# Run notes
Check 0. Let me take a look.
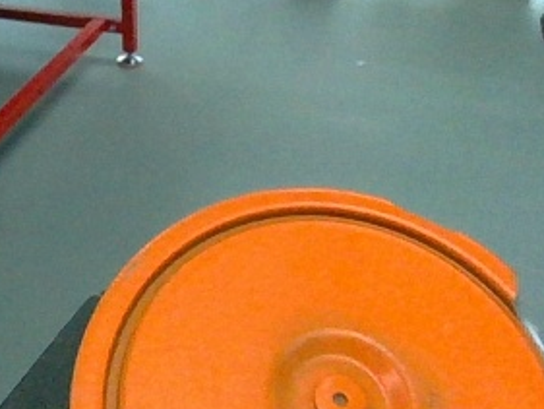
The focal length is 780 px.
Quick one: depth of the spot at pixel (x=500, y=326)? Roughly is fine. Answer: 7 centimeters
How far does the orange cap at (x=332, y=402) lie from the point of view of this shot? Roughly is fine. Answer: 7 centimeters
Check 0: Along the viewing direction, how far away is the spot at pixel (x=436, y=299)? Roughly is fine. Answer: 7 centimeters
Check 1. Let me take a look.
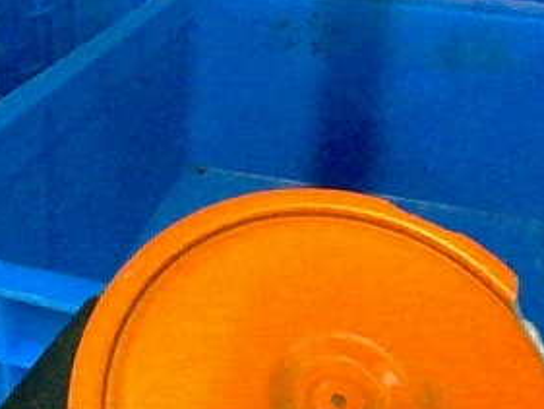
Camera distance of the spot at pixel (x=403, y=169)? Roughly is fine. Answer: 64 centimeters
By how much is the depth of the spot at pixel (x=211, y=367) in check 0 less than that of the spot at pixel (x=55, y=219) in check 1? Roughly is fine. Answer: 32 centimeters
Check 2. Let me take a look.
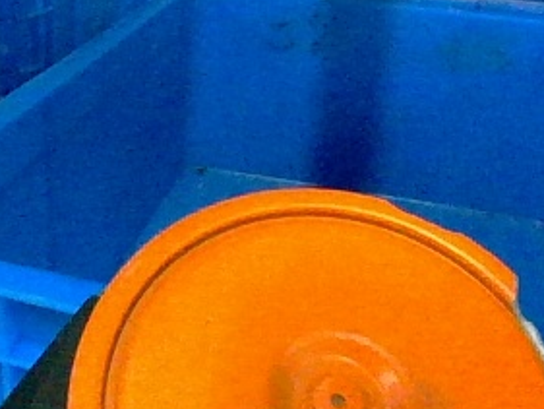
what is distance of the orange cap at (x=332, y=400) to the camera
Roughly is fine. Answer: 7 centimeters
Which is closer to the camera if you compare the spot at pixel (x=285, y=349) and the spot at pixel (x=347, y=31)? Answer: the spot at pixel (x=285, y=349)
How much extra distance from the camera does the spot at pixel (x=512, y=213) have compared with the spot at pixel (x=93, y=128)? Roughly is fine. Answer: 21 centimeters
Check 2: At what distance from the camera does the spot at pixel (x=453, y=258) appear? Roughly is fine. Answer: 8 centimeters
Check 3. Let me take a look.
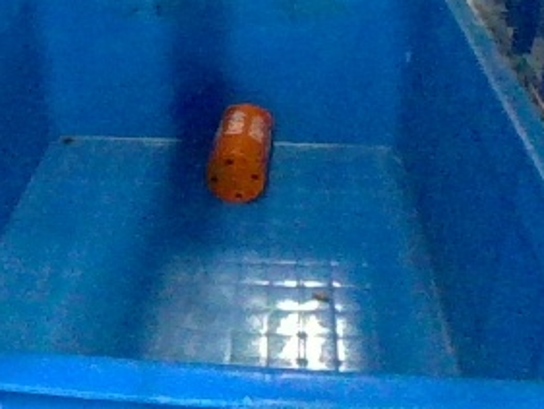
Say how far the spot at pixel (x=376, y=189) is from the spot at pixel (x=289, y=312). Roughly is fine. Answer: 16 centimeters
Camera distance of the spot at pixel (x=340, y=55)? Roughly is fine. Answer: 63 centimeters
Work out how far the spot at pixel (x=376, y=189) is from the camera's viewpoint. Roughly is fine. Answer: 62 centimeters
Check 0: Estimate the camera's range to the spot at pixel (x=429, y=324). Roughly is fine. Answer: 7 centimeters
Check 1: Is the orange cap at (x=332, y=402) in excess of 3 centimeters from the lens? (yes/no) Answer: yes
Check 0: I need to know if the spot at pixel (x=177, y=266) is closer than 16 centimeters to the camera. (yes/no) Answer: yes
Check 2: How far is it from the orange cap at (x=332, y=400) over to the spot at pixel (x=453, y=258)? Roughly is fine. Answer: 2 centimeters
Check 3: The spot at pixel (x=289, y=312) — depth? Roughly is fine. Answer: 50 centimeters
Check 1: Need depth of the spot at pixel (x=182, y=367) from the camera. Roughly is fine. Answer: 7 centimeters
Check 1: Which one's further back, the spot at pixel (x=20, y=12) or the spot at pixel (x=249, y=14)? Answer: the spot at pixel (x=20, y=12)
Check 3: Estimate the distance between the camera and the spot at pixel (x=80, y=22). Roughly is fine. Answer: 61 centimeters
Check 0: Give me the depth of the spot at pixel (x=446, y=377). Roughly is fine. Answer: 7 centimeters
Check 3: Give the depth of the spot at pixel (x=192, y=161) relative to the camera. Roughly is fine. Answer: 64 centimeters
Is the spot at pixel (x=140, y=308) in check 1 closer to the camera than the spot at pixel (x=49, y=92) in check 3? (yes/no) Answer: yes
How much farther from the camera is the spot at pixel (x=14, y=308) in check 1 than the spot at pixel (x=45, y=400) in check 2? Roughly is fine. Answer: 16 centimeters
